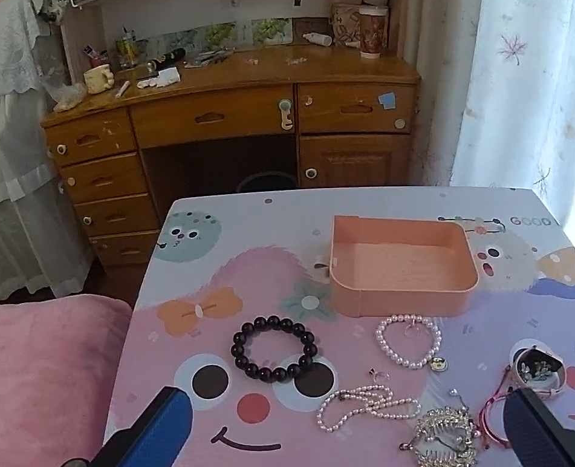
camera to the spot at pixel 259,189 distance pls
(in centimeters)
143.2 cm
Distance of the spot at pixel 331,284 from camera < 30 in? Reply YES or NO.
YES
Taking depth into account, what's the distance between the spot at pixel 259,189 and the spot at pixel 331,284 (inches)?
41.7 in
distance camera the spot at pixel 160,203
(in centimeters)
123.2 cm
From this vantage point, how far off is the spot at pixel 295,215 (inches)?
22.6 in
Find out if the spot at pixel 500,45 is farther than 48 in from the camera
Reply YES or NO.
NO
